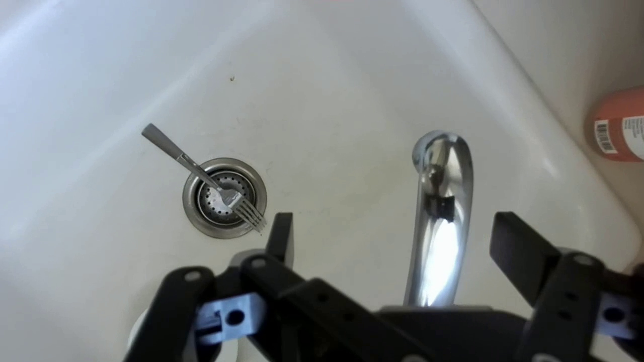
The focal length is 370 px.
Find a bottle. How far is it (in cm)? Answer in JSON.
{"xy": [614, 127], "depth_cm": 32.5}
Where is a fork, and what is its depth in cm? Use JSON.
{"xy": [233, 199], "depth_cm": 51.8}
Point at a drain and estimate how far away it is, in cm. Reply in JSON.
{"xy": [211, 215], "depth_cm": 51.7}
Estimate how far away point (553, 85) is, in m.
0.351
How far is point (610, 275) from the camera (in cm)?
11.5
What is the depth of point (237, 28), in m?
0.488
